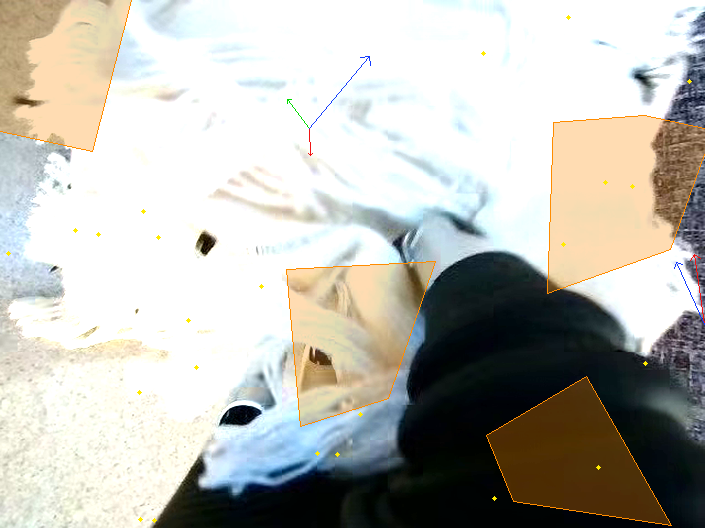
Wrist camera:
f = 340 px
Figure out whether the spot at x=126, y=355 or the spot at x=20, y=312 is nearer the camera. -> spot at x=20, y=312
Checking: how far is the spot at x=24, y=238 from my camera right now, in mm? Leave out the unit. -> 253
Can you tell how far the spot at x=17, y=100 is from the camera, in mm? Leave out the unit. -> 255
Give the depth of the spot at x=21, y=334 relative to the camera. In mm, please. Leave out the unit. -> 249
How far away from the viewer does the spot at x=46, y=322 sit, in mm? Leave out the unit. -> 257
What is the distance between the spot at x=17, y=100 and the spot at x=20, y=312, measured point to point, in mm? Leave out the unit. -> 162
